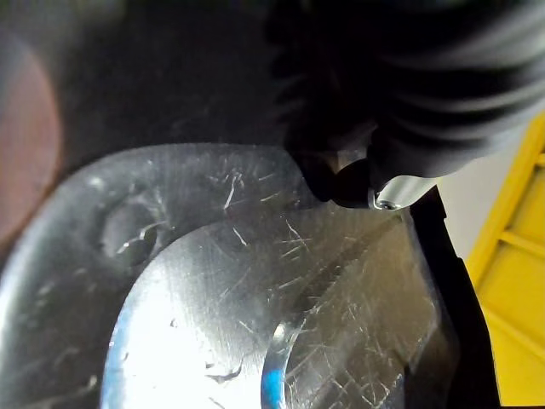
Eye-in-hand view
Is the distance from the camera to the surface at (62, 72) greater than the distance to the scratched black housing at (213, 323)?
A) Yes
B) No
B) No

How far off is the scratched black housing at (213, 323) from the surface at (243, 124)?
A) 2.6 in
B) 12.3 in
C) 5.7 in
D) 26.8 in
A) 2.6 in

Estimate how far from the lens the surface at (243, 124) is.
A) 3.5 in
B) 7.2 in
A) 3.5 in

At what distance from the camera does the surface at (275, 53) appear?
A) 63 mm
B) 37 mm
A) 63 mm

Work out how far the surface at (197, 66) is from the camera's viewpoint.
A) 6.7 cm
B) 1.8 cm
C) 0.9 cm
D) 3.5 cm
A) 6.7 cm

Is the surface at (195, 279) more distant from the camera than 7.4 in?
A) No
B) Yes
A) No

